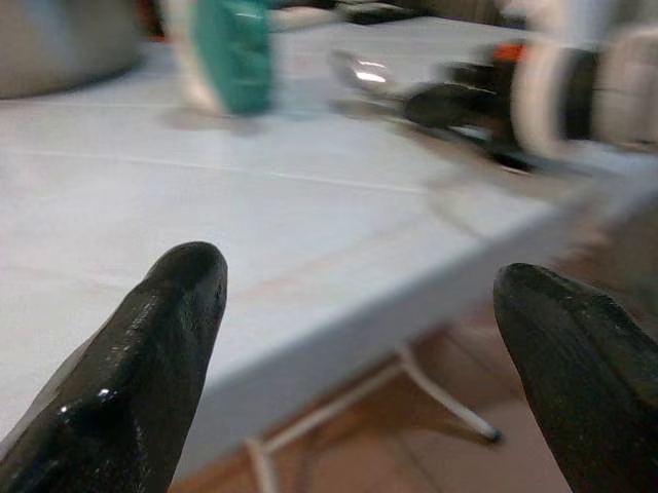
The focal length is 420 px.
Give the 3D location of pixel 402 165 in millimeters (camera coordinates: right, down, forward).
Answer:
(43, -49, 255)

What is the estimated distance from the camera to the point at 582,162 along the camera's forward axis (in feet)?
0.816

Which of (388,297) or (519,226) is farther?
(519,226)

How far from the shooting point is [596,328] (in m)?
0.068

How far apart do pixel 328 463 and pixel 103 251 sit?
767 millimetres

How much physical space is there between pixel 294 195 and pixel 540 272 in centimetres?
15.8

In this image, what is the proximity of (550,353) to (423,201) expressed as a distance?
152mm

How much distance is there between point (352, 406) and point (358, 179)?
767 millimetres

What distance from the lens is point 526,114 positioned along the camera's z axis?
213 mm

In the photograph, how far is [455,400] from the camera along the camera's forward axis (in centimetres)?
90.0

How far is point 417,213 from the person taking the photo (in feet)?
0.700

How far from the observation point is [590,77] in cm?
19.8

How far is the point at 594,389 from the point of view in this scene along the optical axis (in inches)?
2.55

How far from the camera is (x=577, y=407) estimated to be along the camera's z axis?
2.70 inches

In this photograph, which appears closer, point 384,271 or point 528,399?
point 528,399

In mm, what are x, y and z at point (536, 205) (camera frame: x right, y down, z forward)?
(106, -21, 216)

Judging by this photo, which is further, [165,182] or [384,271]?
[165,182]

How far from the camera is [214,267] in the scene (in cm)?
9.3

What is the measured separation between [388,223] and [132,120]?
0.846 ft

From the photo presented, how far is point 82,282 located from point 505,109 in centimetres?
22.6

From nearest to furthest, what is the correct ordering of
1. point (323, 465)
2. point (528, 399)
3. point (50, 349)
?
point (528, 399), point (50, 349), point (323, 465)

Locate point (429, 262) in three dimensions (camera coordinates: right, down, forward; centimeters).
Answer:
(4.3, 0.7, 18.5)

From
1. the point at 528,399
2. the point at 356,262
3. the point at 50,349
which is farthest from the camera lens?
the point at 356,262
